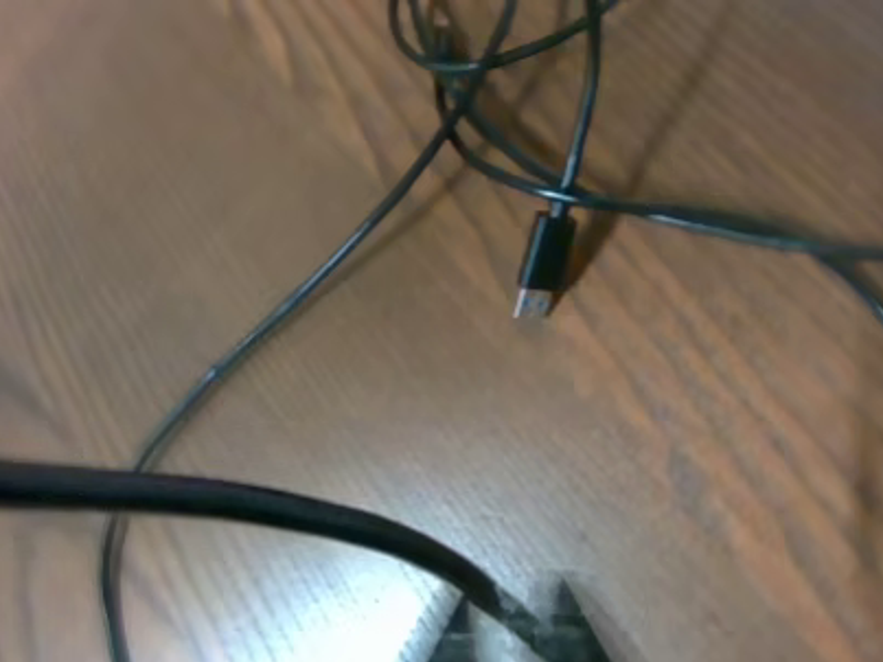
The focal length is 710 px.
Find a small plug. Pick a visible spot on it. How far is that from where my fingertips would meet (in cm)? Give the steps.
Where the fingertips would meet: at (495, 652), depth ≈ 9.5 cm
Small plug: at (555, 229), depth ≈ 25.9 cm
Forward = object depth − fingertip depth = 25.9 − 9.5 = 16.4 cm
Right of the fingertips ≈ 2.1 cm
Down from the fingertips ≈ -9.4 cm
Distance = √(forward² + right² + down²) = √(16.4² + 2.1² + (-9.4)²) = 19.0 cm
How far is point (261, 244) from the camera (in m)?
0.311
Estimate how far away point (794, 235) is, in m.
0.246
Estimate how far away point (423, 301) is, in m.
0.282
